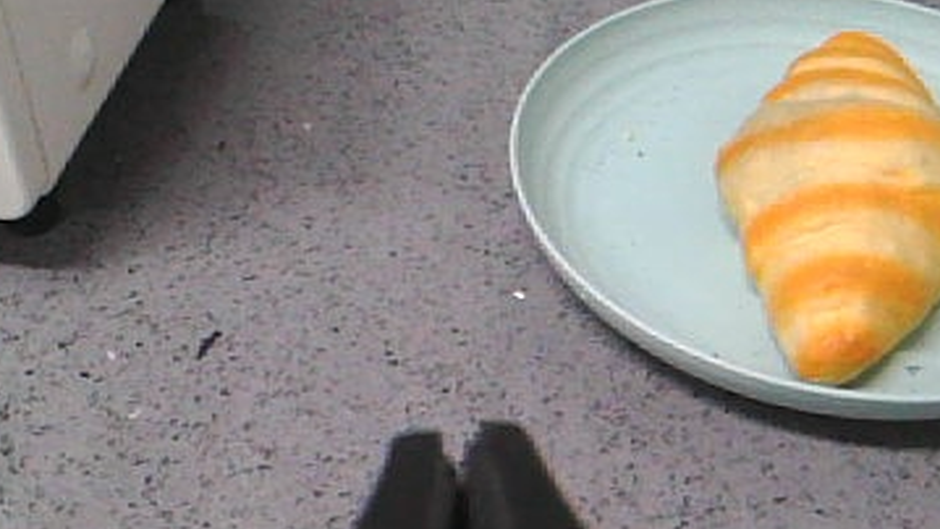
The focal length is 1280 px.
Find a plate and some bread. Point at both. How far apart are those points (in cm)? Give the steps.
Plate: pixel (629, 111), depth: about 45.8 cm
Bread: pixel (867, 205), depth: about 36.1 cm
Gap across the image: about 6.3 cm
Depth gap = 45.8 - 36.1 = 9.7 cm
Distance = sqrt(gap across the image^2 + depth gap^2) = sqrt(6.3^2 + 9.7^2) = 11.6 cm
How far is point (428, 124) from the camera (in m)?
0.459
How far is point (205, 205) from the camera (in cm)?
42.5
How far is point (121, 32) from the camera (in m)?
0.423
